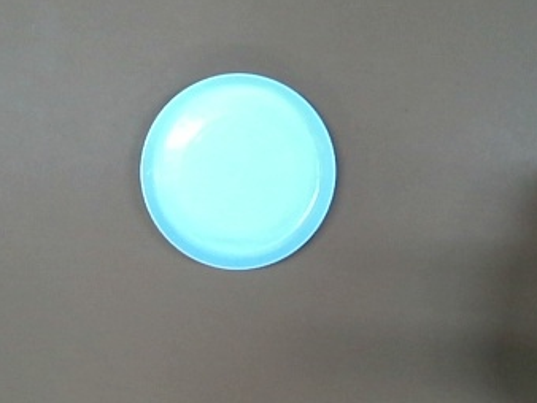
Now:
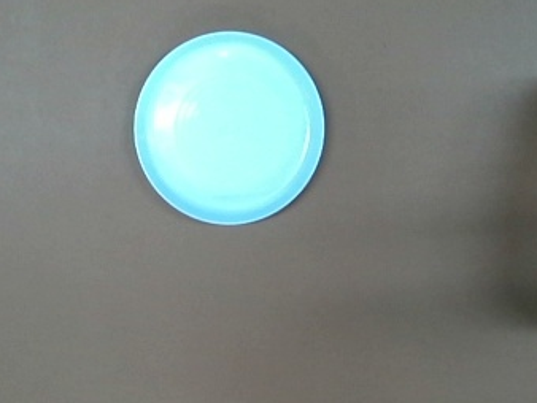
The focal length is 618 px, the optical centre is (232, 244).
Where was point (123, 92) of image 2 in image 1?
[135, 119]
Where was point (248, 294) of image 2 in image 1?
[234, 340]
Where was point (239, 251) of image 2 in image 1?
[230, 296]
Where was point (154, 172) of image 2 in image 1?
[156, 204]
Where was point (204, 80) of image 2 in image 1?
[219, 118]
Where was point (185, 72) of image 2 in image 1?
[201, 108]
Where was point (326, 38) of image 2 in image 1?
[348, 95]
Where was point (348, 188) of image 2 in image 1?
[350, 247]
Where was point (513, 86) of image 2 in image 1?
[529, 169]
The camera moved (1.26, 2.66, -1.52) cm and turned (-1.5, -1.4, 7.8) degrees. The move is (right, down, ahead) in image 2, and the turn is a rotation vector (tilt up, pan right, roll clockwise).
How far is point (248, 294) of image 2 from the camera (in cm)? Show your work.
Match in image 1: (234, 340)
Lens distortion: small
Without the rotation = (234, 340) rotated by (1.5, 1.4, -7.8) degrees = (261, 321)
Disparity in y = 321 − 294 = 27 px
Pixels from centre = 321 − 244 = 77 px
Depth = (focal length × move down − pixels from centre × move ahead) / disparity = (618 × 2.66 − 77 × (-1.52)) / 27 = (1643.88 − (-117.04)) / 27 = 1760.92 / 27 = 65.2 cm
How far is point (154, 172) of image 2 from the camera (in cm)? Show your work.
Match in image 1: (156, 204)
Lens distortion: small
Without the rotation = (156, 204) rotated by (1.5, 1.4, -7.8) degrees = (165, 198)
Disparity in y = 198 − 172 = 26 px
Pixels from centre = 198 − 244 = -46 px
Depth = (focal length × move down − pixels from centre × move ahead) / disparity = (618 × 2.66 − (-46) × (-1.52)) / 26 = (1643.88 − 69.92) / 26 = 1573.96 / 26 = 60.5 cm
